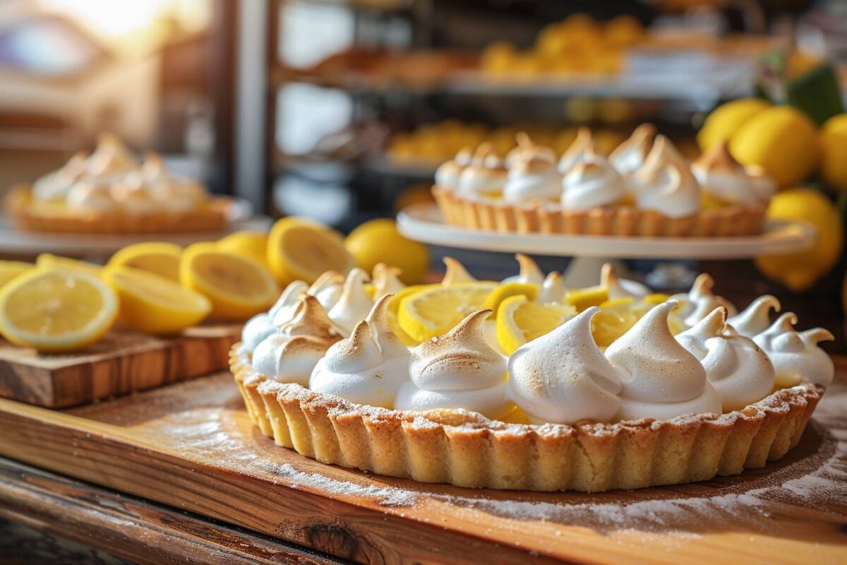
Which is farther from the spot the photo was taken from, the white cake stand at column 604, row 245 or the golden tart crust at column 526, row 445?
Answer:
The white cake stand.
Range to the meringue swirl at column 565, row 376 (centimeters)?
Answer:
61.5 centimeters.
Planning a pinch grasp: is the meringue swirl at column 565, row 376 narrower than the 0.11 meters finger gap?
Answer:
Yes.
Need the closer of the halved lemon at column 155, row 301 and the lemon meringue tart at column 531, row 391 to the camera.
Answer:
The lemon meringue tart.
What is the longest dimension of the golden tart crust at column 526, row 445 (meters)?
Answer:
0.232 meters.
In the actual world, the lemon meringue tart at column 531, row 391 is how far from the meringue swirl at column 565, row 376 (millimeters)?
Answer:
16 millimeters.
